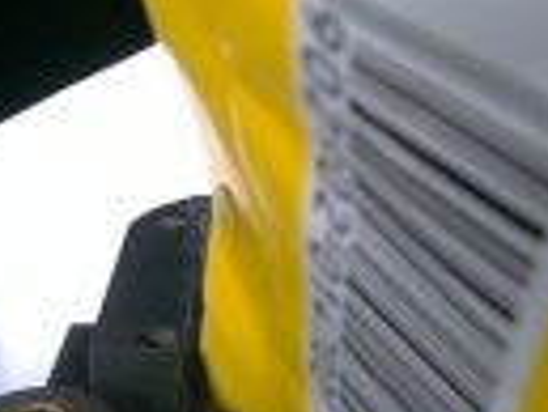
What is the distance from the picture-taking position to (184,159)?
0.340 m

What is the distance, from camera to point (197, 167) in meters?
0.334

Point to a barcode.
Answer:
(443, 273)

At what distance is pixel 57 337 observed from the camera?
28.9cm

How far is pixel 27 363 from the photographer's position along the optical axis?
0.285 meters

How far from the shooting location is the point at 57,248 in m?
0.321

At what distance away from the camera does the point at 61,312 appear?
0.977 feet
